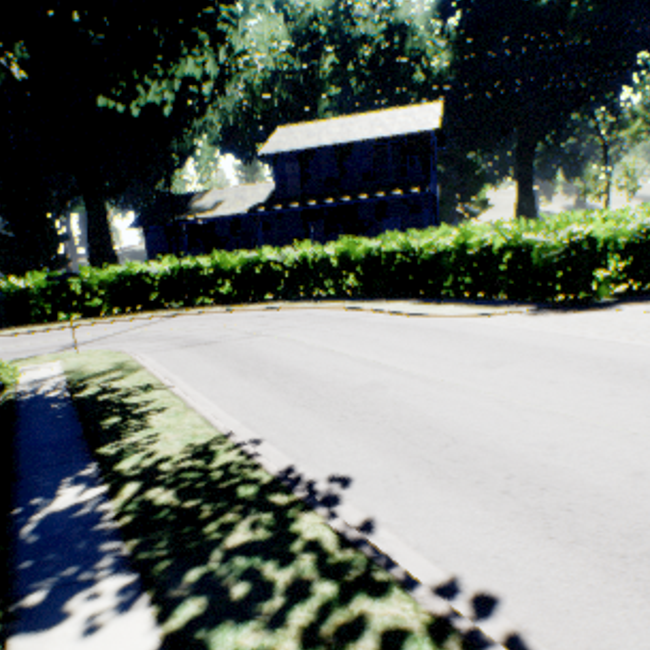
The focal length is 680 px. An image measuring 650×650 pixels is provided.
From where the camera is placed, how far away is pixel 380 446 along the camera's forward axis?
368 inches

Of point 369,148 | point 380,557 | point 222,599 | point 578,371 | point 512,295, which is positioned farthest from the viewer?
point 369,148

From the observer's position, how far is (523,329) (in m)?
17.7

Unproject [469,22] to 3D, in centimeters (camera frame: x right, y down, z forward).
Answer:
(1371, -2870, 7448)

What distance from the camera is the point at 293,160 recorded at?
156ft

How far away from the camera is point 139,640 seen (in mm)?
4743

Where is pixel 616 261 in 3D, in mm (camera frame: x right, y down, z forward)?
(8901, -1767, 22553)

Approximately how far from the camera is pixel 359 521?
693 centimetres

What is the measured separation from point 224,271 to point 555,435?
25.4 meters

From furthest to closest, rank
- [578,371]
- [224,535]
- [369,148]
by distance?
[369,148]
[578,371]
[224,535]

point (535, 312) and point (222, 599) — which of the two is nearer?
point (222, 599)

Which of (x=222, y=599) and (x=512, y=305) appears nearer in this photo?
(x=222, y=599)

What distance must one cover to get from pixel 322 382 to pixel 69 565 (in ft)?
26.6

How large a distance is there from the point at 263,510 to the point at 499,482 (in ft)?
8.84

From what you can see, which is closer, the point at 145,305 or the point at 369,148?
the point at 145,305

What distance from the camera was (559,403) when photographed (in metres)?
10.7

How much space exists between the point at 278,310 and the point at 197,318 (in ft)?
11.0

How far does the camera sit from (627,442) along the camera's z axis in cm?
867

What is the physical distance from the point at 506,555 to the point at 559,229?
16.8 m

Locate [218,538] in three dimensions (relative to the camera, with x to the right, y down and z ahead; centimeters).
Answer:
(-106, 212, 647)

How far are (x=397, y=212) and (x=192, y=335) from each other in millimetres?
26425

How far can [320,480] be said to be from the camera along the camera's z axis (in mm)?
8211

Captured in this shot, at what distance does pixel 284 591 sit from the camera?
17.5ft
